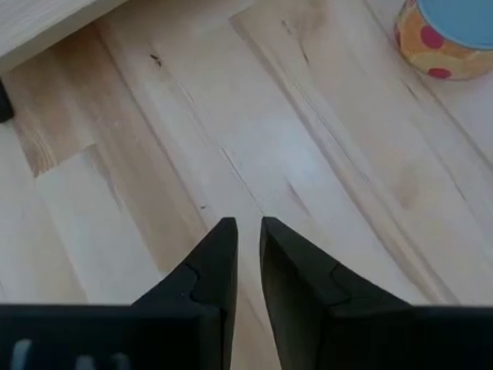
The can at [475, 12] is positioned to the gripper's right.
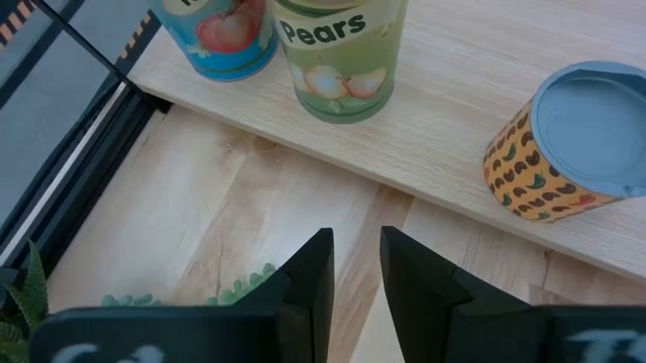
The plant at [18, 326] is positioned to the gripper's left.
